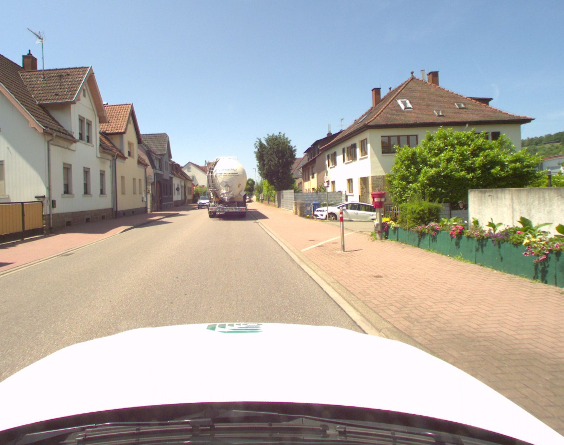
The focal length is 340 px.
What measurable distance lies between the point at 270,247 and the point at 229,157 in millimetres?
12152

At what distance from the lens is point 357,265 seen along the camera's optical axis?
7216 millimetres

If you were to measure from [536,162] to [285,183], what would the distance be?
19.5 meters

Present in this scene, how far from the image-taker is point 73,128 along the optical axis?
1650 cm

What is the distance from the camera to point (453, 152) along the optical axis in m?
20.3

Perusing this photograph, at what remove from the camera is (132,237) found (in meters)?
13.2

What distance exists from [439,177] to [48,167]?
19.4m

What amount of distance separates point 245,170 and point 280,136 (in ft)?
45.6

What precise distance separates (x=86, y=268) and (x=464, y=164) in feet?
62.1

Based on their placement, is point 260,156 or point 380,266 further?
point 260,156

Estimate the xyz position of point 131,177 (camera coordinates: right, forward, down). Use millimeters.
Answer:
(-12436, 26479, -3640)

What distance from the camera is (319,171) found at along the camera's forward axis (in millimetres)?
42359

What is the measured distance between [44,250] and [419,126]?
2419 cm

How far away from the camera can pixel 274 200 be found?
135 ft

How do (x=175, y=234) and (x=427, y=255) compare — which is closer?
(x=427, y=255)

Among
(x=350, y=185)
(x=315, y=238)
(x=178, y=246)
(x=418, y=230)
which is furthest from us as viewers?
(x=350, y=185)

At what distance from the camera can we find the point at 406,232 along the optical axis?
379 inches

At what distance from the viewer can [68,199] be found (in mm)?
16047

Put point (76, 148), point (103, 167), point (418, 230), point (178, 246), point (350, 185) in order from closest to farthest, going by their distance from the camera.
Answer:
point (418, 230), point (178, 246), point (76, 148), point (103, 167), point (350, 185)

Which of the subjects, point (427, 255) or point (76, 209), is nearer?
point (427, 255)

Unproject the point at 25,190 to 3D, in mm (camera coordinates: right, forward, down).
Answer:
(-11534, 13809, -1388)

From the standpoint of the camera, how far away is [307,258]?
8.24 m

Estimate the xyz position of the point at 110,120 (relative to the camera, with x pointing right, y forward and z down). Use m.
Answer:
(-13.53, 24.81, -7.87)
